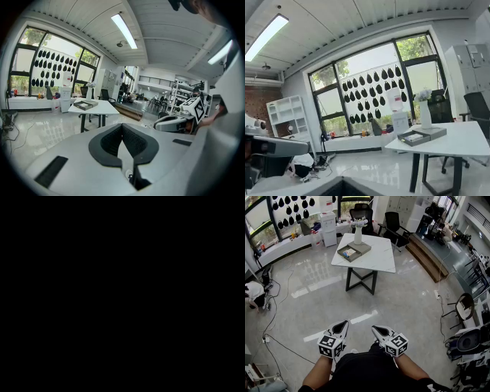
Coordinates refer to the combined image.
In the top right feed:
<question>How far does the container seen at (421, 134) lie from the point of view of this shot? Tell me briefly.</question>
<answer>The camera sees the container seen at (421, 134) at a depth of 0.84m.</answer>
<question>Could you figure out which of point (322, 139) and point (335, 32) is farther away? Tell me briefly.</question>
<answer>Ranking point (322, 139) and point (335, 32) by depth, the farther comes out as point (322, 139).</answer>
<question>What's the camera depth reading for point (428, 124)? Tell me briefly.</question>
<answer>The z-distance from the camera to point (428, 124) is 0.89m.</answer>
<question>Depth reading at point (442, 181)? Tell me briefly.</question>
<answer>Seen from the camera, point (442, 181) lies at a depth of 1.01m.</answer>
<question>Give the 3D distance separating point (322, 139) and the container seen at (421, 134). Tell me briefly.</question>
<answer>Measured point to point, point (322, 139) and the container seen at (421, 134) are 2.84m apart.</answer>
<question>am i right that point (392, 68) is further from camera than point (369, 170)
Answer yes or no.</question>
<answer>yes</answer>
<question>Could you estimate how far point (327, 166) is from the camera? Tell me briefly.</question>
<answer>The estimated depth of point (327, 166) from the camera is 2.02m.</answer>
